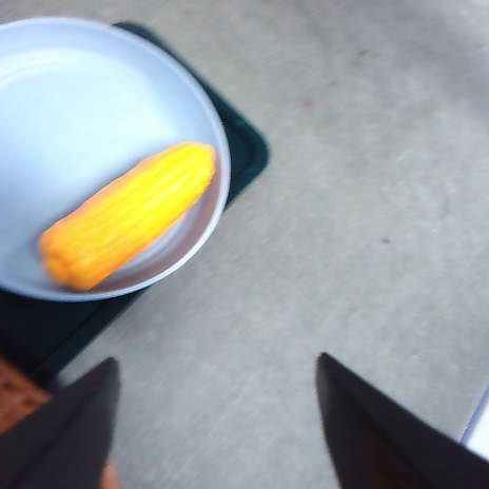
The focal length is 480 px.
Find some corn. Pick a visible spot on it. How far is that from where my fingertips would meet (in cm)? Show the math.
Where the fingertips would meet: at (222, 368), depth ≈ 12.3 cm
Corn: at (129, 214), depth ≈ 29.3 cm
Forward = object depth - fingertip depth = 29.3 - 12.3 = 17.0 cm
Right of the fingertips ≈ -5.6 cm
Down from the fingertips ≈ -5.4 cm
Straight-line distance = sqrt(forward^2 + right^2 + down^2) = sqrt(17.0^2 + (-5.6)^2 + (-5.4)^2) = 18.7 cm
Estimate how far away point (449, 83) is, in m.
0.470
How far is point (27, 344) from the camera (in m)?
0.289
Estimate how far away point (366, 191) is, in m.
0.402
